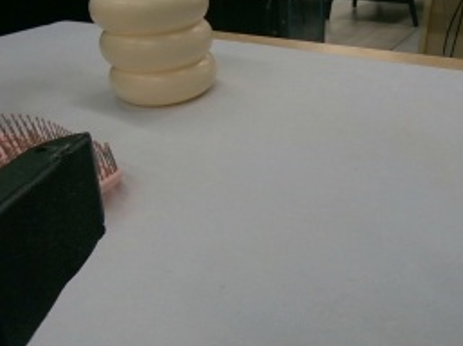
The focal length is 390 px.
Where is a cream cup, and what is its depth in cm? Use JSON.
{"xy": [152, 40], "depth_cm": 33.0}
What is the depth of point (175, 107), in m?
0.363
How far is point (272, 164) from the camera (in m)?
0.268
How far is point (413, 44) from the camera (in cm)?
276.6
